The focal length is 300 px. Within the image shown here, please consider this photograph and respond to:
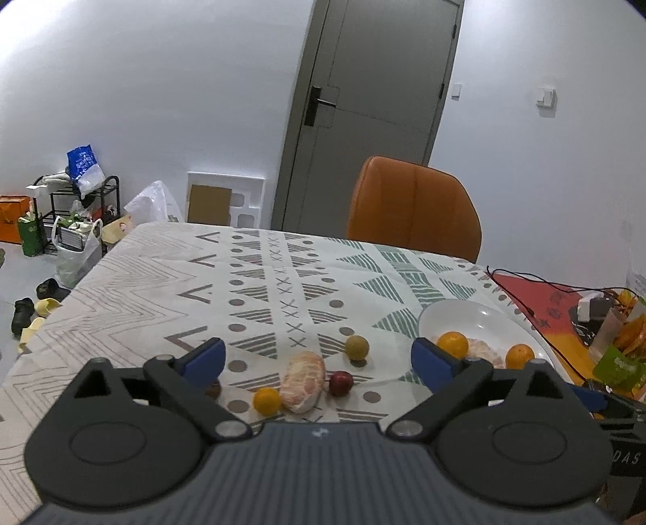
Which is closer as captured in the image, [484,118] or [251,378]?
[251,378]

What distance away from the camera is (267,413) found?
0.23 meters

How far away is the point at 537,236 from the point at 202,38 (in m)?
1.89

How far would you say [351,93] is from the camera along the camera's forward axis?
1490mm

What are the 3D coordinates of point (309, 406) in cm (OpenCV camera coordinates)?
(-0.9, 11.8, 24.1)

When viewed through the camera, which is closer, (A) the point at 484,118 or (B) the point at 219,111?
(A) the point at 484,118

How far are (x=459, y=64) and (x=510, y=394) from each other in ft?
6.49

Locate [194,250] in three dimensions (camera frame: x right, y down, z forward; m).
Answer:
(-0.195, -0.029, 0.439)

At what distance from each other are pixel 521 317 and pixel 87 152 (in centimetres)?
209.6

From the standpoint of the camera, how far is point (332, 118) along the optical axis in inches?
61.12

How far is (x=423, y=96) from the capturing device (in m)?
1.54

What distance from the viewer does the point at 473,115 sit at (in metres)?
1.29

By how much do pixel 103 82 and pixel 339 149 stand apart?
153.6cm

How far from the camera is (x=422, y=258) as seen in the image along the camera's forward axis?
0.59 metres

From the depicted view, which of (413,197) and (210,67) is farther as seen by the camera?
(210,67)

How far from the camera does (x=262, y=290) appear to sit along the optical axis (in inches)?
15.06

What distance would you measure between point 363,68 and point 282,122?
0.57m

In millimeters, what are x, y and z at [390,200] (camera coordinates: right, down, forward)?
(199, -196, 821)

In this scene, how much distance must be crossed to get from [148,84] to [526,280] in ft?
6.43

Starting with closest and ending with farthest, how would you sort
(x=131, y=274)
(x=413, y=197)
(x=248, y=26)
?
(x=131, y=274) → (x=413, y=197) → (x=248, y=26)

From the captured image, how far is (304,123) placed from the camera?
154.6 cm

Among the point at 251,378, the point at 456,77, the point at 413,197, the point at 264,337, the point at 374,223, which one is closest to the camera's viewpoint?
the point at 251,378

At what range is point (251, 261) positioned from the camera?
0.45 meters
